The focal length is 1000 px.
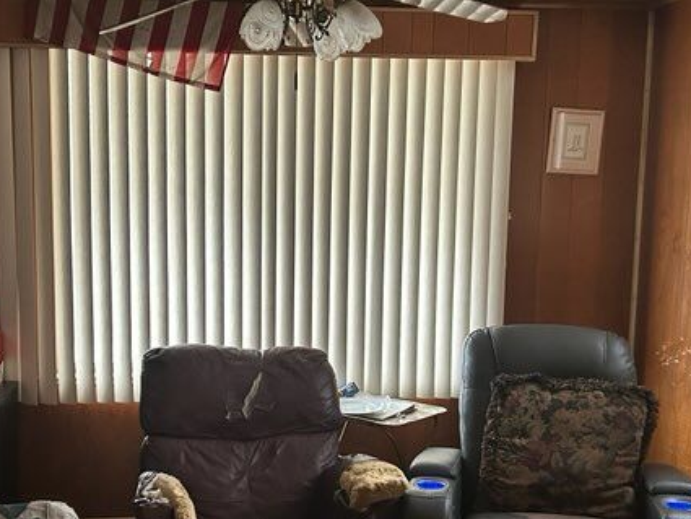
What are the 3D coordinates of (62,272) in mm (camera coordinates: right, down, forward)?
(-1237, 56, 4308)

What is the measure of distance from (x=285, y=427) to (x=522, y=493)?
2.92ft

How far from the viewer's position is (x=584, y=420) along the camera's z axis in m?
3.54

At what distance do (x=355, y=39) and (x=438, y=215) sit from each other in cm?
206

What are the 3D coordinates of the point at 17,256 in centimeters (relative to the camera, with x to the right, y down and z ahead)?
(-142, -2, 426)

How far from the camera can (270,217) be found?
4450mm

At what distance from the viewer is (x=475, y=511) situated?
3.57 m

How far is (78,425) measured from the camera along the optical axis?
4.40m

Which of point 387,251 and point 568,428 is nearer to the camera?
point 568,428

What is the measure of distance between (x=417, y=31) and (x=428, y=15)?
0.27ft

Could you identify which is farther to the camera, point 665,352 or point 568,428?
point 665,352

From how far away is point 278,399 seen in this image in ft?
12.1

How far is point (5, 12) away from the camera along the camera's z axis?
406 centimetres

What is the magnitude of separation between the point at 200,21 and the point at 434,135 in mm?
1147

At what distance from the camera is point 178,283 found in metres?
4.39

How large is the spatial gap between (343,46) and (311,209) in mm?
1933

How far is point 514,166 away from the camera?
465 cm

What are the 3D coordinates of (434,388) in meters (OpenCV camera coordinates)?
(0.42, 0.60, 4.64)

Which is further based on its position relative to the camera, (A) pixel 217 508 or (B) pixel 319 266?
(B) pixel 319 266

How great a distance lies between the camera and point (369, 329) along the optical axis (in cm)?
455

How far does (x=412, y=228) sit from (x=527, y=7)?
1105 mm
